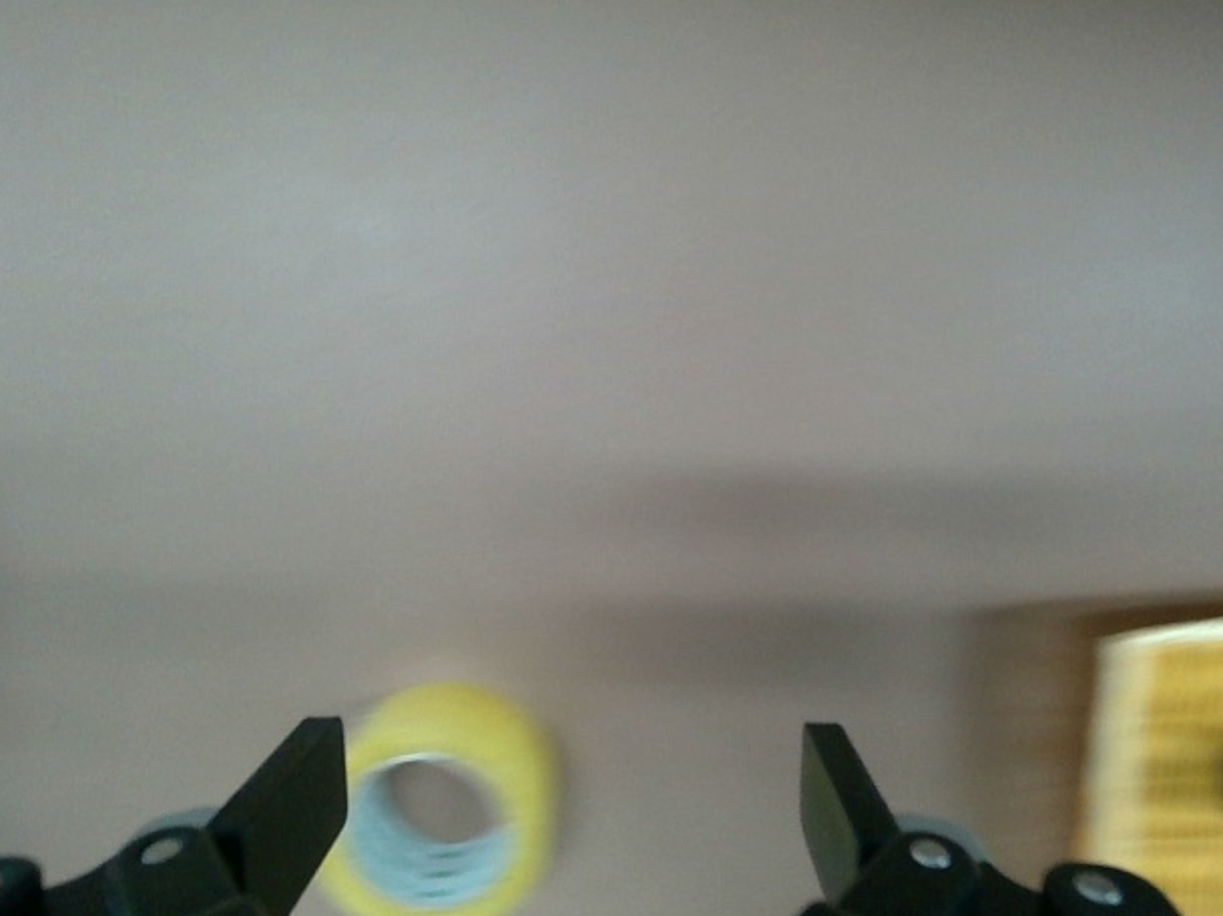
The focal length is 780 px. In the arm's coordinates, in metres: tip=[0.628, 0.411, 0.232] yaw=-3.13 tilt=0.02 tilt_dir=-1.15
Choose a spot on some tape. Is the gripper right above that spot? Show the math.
Tape: at (402, 880)
Where the gripper would land: (611, 528)
Offset right in the picture ≈ -0.107 m
Offset up in the picture ≈ -0.174 m
Picture right, in the arm's axes = (cos(yaw), sin(yaw)) = (cos(-3.13), sin(-3.13)) = (-1.000, -0.012)
Picture up, in the arm's axes = (-sin(yaw), cos(yaw)) = (0.012, -1.000)
Move = offset right × picture right + offset up × picture up = -0.107 × (-1.000, -0.012) + (-0.174) × (0.012, -1.000) = (0.105, 0.175) m
Target = tip + move = (0.628, 0.411) + (0.105, 0.175) = (0.733, 0.586) m
Distance to move = √(0.105² + 0.175²) = 0.204 m
Lined up (within 0.02 m)? 0.204 ≥ 0.02, so no
